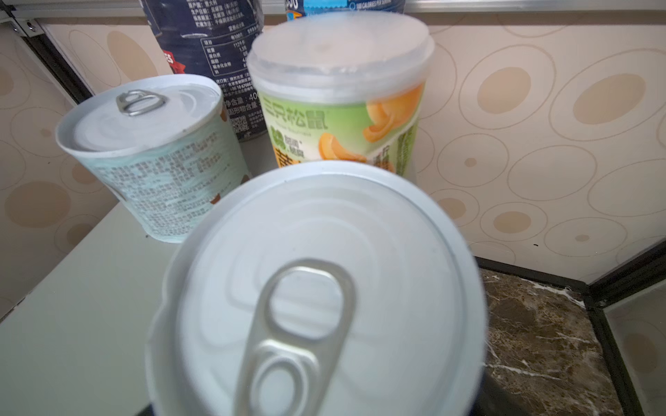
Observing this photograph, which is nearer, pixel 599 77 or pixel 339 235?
pixel 339 235

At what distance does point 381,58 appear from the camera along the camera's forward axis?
0.245ft

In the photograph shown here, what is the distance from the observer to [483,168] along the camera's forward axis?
392 millimetres

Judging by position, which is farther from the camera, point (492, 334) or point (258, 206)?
point (492, 334)

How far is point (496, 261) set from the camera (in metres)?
0.52

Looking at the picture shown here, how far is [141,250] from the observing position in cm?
13.7

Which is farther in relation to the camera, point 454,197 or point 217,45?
point 454,197

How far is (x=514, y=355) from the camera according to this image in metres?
0.39

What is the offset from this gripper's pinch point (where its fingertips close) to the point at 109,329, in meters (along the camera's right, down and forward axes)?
(-0.104, 0.004, 0.014)

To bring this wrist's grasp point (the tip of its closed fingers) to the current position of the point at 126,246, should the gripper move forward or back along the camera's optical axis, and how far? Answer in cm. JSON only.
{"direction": "forward", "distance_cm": 4.5}

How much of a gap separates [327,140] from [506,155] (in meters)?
0.40

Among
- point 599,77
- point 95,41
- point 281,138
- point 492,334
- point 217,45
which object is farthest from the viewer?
point 95,41

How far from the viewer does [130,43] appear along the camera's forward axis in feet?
1.46

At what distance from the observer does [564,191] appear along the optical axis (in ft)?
1.22

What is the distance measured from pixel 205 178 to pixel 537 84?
0.39 meters

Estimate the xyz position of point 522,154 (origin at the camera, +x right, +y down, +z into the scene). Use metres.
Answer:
(0.291, -0.074, 0.356)

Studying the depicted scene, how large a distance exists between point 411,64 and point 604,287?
2.136 feet

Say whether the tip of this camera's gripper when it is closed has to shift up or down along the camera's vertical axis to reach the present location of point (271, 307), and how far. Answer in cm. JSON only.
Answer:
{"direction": "up", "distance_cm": 3.0}

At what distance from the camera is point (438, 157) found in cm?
40.6

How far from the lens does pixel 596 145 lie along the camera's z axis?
316mm

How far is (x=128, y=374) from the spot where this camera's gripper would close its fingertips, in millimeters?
85

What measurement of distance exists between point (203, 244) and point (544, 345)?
55.8 cm

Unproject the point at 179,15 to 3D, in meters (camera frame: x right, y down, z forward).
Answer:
(-0.094, -0.109, 0.142)

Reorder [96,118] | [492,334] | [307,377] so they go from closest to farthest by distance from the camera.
[307,377] → [96,118] → [492,334]

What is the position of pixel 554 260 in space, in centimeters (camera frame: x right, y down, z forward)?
(44.7, 10.3, 46.9)

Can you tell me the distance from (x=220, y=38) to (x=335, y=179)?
0.477ft

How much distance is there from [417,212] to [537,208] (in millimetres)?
482
